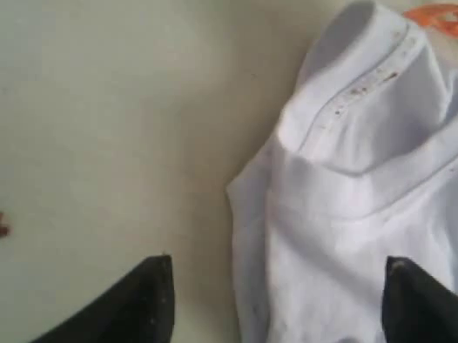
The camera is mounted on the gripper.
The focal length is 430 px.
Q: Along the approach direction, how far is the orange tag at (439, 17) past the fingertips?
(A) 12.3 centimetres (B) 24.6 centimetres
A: A
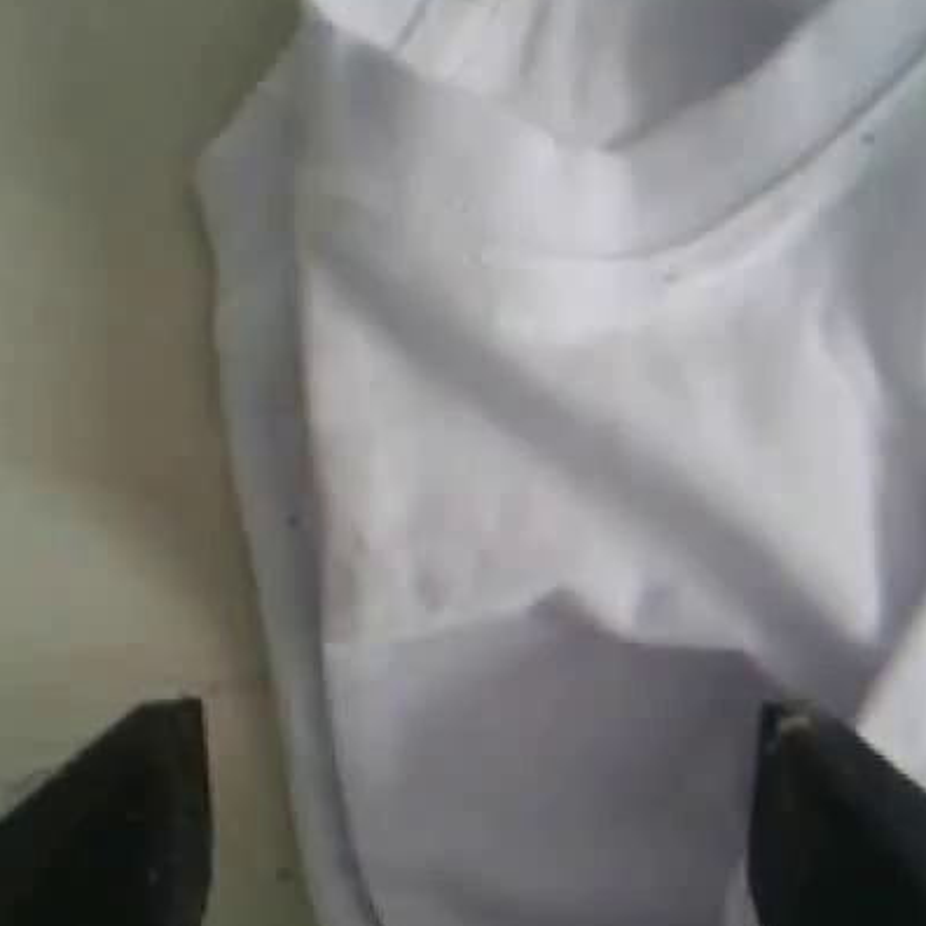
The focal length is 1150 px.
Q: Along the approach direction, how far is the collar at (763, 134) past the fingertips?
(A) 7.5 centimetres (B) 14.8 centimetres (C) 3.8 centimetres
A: A
